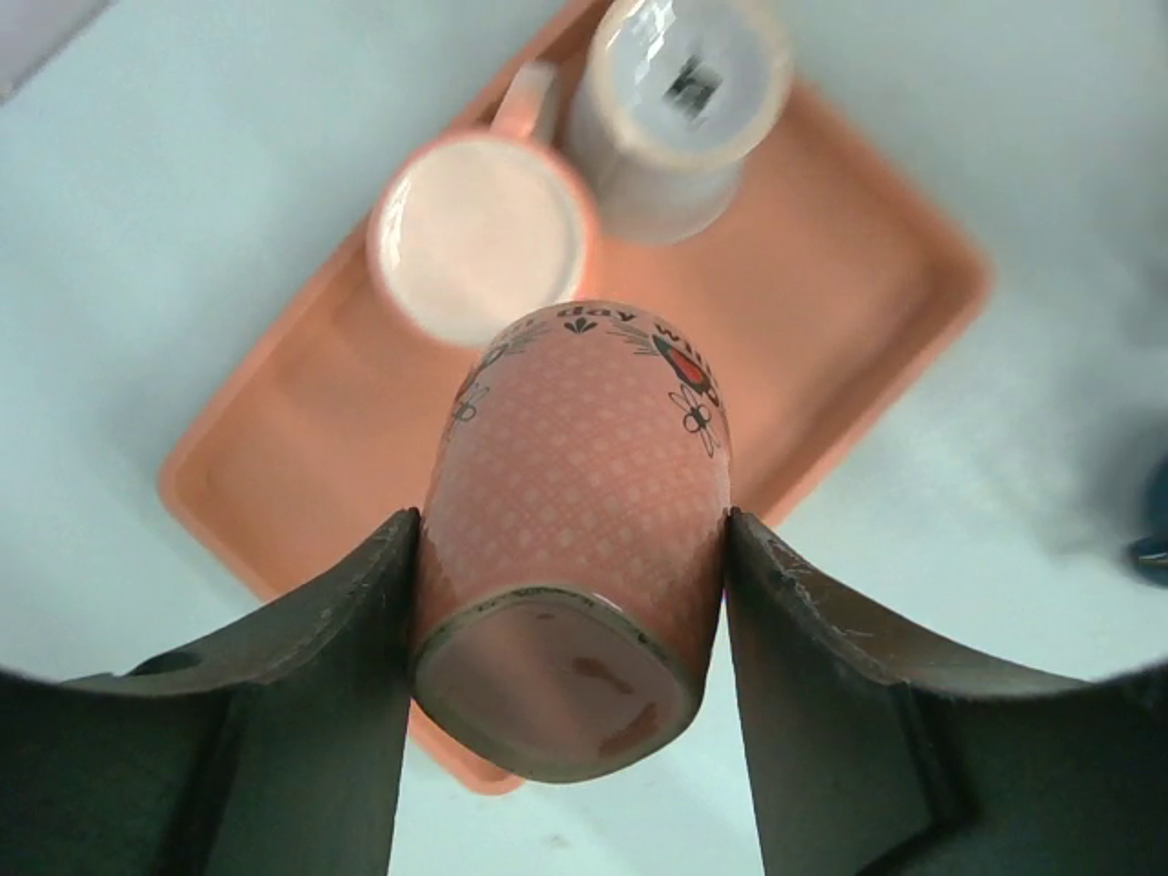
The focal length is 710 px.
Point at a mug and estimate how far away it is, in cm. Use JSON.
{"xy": [570, 594], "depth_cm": 10.3}
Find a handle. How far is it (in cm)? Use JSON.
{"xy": [524, 117], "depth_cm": 25.5}
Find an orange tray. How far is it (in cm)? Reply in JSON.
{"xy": [825, 291], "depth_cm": 33.6}
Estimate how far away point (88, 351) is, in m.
0.349
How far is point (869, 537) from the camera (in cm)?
36.1
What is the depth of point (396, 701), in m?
0.117
